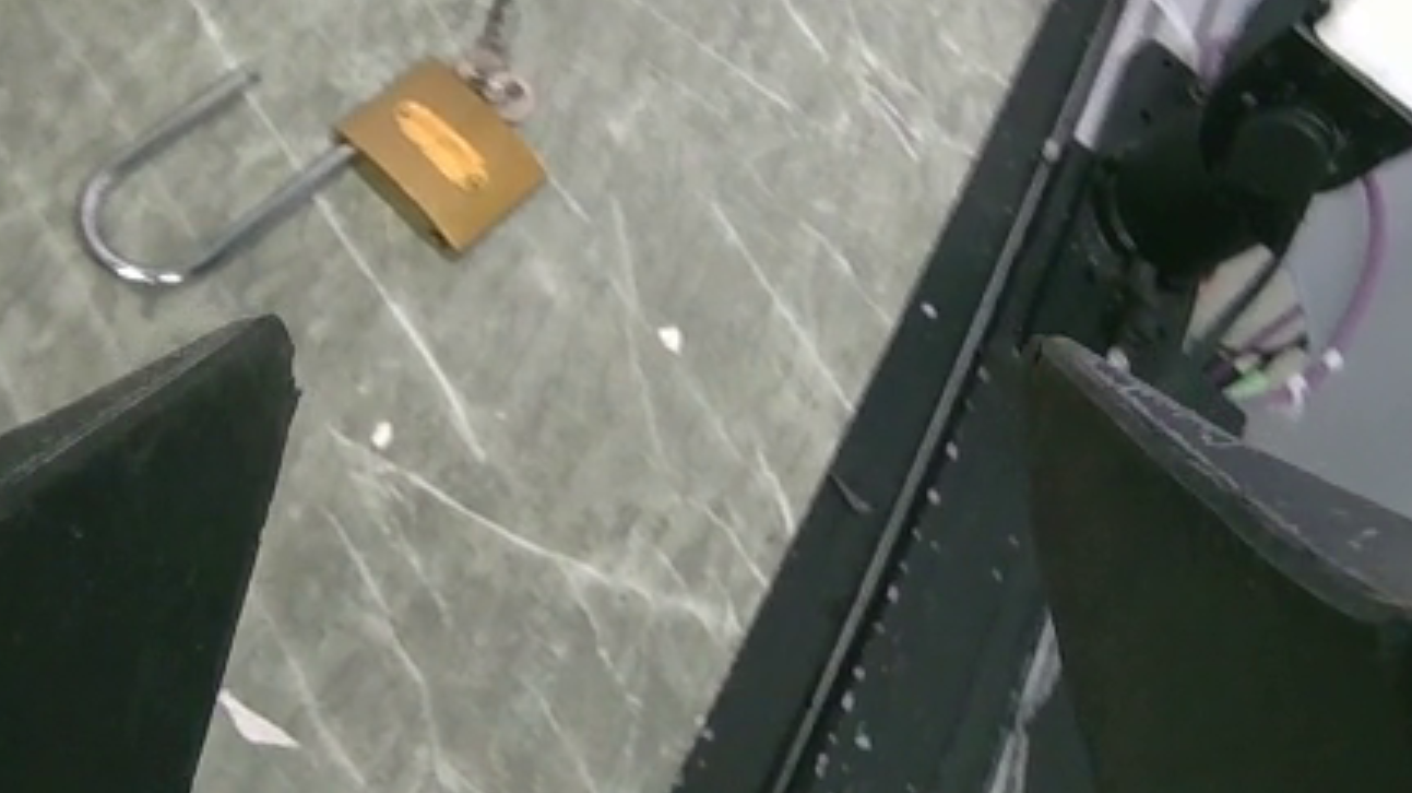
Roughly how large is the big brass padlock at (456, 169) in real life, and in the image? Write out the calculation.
Real span ≈ 5.7 cm
Opposite edges: (381, 94), (504, 217)
Apparent span = √((504 − 381)² + (217 − 94)²) = 174 px
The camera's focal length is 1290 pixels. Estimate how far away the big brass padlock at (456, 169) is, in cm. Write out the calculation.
Depth = focal length × real span / apparent span = 1290 × 5.7 / 174 = 42.3 cm
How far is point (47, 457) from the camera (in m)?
0.10
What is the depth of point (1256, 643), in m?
0.08
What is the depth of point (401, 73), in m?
0.44
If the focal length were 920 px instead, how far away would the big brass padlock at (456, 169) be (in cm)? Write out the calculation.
Depth = focal length × real span / apparent span = 920 × 5.7 / 174 = 30.1 cm
